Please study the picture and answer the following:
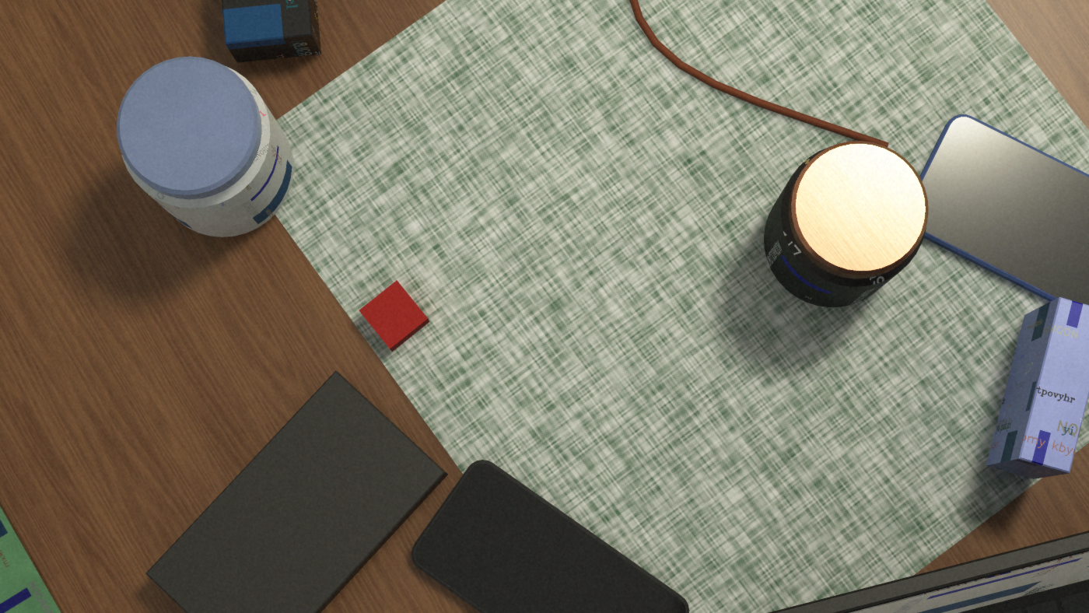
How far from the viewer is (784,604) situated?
0.967m

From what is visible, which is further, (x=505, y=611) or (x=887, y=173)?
(x=505, y=611)

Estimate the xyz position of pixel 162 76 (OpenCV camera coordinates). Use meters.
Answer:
(-0.192, -0.116, 0.897)

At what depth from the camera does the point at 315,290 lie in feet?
3.259

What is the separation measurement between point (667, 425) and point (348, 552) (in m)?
0.187

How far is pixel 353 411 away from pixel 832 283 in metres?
0.263

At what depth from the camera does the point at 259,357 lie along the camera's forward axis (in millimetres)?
988

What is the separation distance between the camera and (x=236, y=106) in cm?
89.5

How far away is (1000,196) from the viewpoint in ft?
3.245

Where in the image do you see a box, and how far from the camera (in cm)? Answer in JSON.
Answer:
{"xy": [1045, 393], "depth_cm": 91.1}

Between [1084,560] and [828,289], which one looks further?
[828,289]

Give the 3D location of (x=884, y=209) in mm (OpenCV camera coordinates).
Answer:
(171, -49, 893)

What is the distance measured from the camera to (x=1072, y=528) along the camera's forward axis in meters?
0.972

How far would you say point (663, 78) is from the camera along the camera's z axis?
1.008 meters

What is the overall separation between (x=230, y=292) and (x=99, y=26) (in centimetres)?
17.2

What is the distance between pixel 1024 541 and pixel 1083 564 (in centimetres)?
13.0

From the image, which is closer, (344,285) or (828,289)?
(828,289)

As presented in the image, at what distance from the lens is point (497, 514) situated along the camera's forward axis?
0.966m
